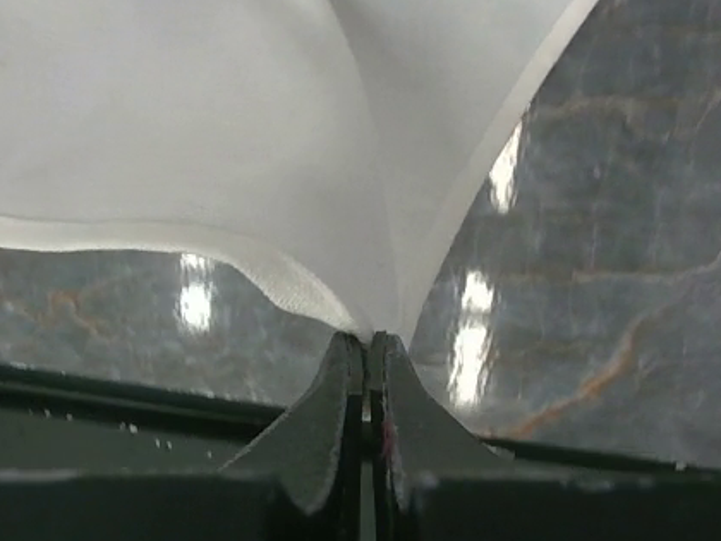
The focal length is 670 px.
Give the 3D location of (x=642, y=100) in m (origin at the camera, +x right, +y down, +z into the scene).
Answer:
(0.111, -0.067, 0.258)

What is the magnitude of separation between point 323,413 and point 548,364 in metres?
0.224

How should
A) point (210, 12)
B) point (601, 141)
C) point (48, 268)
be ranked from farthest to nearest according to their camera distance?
point (48, 268), point (601, 141), point (210, 12)

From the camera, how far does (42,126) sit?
245mm

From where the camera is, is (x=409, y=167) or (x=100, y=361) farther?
(x=100, y=361)

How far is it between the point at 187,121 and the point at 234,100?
0.018m

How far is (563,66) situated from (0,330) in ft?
0.925

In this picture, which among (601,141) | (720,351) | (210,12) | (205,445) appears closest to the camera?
(210,12)

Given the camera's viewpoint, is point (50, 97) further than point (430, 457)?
Yes

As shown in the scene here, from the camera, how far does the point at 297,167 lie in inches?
9.26

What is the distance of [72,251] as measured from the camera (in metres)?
0.306

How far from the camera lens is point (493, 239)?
11.17 inches

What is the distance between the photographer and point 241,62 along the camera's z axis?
23.3 cm

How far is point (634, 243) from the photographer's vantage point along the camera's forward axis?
277 millimetres

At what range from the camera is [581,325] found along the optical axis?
292mm

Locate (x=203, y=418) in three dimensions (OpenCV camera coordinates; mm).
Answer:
(-76, 71, 329)

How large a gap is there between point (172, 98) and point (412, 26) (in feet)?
0.291

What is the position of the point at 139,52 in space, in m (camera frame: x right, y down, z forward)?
(-0.078, -0.077, 0.236)

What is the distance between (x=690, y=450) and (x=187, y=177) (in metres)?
0.253

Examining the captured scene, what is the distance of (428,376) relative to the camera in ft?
1.012

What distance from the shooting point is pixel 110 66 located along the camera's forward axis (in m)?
0.239

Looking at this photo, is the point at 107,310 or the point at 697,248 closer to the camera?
the point at 697,248
